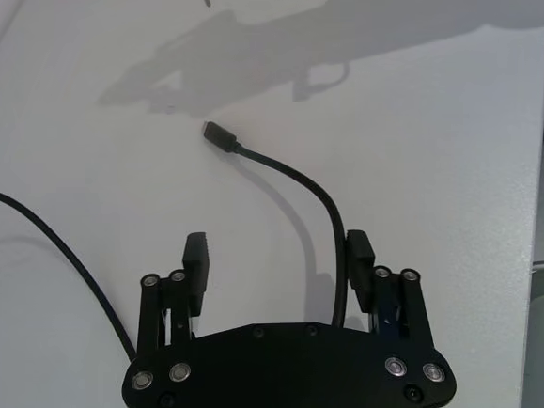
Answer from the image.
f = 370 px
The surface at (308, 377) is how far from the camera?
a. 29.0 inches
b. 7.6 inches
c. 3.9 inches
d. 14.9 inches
c. 3.9 inches

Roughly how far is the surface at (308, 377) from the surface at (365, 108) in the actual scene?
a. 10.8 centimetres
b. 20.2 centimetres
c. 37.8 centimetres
b. 20.2 centimetres

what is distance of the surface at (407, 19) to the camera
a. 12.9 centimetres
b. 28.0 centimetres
b. 28.0 centimetres

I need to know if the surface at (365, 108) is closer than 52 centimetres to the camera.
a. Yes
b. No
a. Yes

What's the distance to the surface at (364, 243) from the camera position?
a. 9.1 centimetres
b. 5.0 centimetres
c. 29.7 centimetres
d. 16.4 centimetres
d. 16.4 centimetres

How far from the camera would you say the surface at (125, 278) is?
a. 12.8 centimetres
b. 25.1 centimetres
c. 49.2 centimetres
b. 25.1 centimetres

